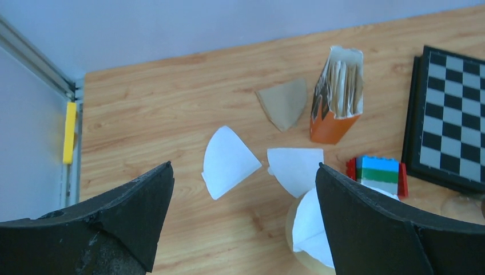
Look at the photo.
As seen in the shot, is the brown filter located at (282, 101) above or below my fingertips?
above

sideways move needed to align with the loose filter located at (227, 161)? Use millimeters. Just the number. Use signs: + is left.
+37

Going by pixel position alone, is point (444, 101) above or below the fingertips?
above

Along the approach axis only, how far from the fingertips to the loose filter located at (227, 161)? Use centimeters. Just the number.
19.8

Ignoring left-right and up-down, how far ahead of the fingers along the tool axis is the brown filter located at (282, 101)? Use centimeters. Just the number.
33.2

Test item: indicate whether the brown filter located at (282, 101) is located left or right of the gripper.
right

